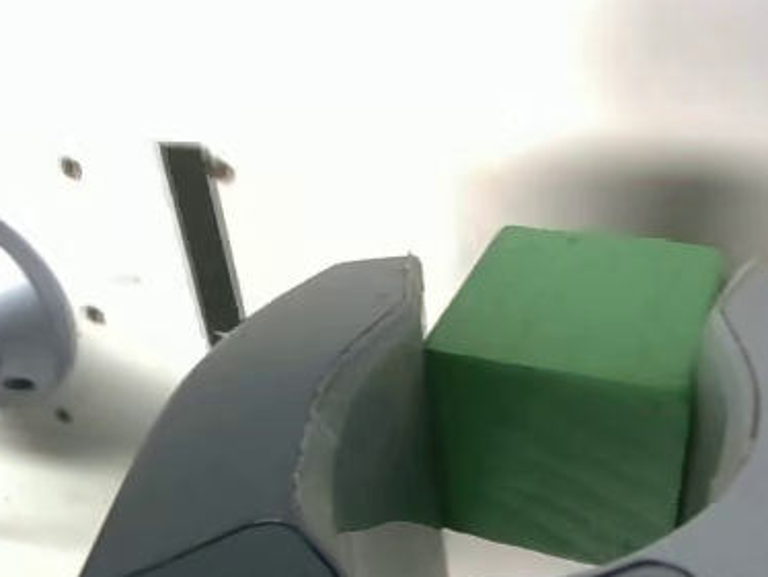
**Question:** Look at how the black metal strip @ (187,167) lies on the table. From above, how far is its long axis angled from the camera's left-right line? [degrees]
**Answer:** 83

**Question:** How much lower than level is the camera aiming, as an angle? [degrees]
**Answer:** 56

